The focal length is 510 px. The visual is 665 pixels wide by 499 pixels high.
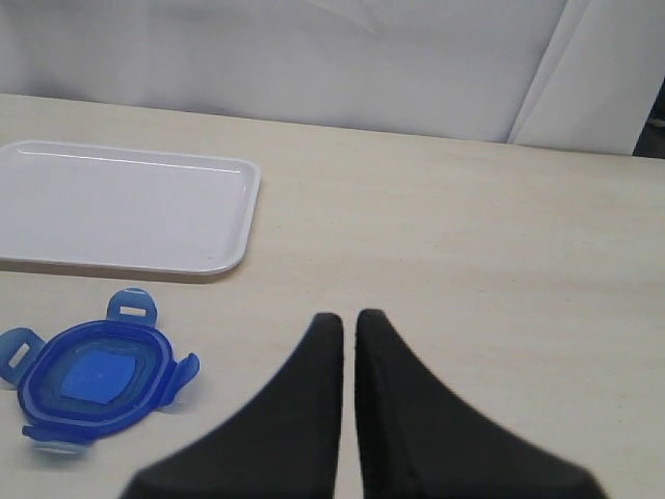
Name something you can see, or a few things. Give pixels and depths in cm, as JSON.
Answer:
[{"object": "blue lid", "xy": [95, 379], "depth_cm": 32.3}]

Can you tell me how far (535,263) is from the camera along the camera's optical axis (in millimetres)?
493

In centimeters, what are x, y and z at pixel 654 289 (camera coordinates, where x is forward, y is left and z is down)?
(48.0, -29.9, 5.6)

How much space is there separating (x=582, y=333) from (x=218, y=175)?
0.382 meters

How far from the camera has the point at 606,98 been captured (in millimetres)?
677

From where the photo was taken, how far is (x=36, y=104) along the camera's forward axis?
0.653 m

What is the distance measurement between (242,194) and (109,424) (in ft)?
0.910

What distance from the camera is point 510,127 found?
73.2cm

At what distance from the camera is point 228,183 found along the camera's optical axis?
1.791 feet

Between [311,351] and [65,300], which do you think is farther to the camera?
[65,300]

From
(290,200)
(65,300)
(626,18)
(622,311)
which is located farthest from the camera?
(626,18)

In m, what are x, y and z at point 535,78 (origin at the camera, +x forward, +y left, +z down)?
(0.686, -0.271, -0.200)

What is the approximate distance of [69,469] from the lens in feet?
0.922

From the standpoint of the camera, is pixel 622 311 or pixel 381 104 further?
pixel 381 104

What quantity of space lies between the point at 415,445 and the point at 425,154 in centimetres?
62.8

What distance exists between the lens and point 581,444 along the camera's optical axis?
33.3 cm

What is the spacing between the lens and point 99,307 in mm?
381

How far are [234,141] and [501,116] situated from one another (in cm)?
37.2
